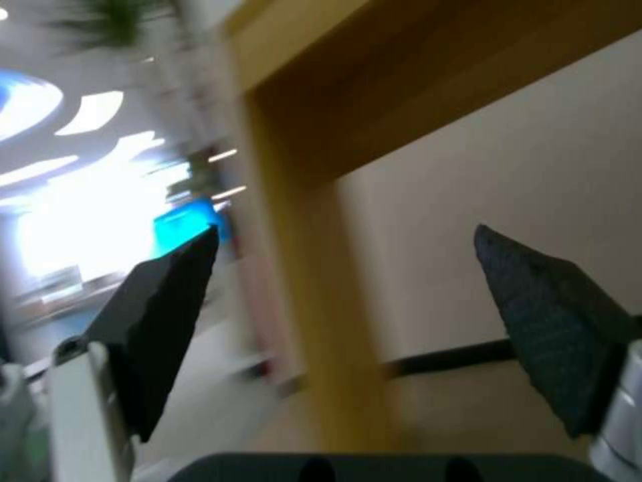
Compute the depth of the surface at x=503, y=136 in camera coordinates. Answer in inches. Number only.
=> 34.5
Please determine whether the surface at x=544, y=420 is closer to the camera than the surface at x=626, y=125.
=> Yes
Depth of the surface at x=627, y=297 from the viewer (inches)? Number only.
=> 31.5
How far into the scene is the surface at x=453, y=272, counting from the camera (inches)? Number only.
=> 38.2
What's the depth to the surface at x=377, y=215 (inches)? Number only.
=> 41.3
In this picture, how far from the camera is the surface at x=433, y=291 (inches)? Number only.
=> 39.4
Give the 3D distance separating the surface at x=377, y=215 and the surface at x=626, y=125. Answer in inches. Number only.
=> 24.9
